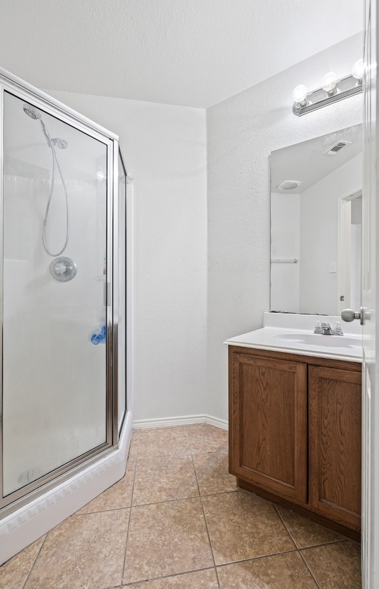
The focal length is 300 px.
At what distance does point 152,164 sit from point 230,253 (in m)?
0.93

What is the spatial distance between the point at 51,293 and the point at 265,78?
2.01m

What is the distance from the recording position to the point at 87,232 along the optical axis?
1.66 m

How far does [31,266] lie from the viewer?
1.43m

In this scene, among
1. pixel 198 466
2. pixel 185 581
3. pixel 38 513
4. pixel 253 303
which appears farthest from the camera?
pixel 253 303

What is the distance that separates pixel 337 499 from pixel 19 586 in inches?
49.0

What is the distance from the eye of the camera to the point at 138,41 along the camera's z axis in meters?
1.78

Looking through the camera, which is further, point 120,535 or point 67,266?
point 67,266

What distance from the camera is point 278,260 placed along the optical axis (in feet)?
6.66

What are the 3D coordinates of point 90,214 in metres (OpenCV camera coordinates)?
(-0.56, -0.45, 1.67)

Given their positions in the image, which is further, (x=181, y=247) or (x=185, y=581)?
(x=181, y=247)

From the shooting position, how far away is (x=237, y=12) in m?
1.58

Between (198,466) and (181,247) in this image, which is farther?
(181,247)

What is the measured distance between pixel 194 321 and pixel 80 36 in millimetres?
1989

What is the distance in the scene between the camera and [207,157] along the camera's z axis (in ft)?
7.88

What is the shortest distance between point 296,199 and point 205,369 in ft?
4.75

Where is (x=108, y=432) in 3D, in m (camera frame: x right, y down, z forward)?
(-0.47, 0.80, 1.72)

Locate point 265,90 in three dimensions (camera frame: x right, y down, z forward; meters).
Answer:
(0.53, -1.43, 2.08)

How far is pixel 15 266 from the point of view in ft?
4.39

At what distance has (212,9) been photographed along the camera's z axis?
1.57 m

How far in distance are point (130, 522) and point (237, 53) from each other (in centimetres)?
266

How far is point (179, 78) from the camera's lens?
2.07 m

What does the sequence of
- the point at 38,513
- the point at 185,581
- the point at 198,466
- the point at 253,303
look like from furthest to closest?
1. the point at 253,303
2. the point at 198,466
3. the point at 38,513
4. the point at 185,581
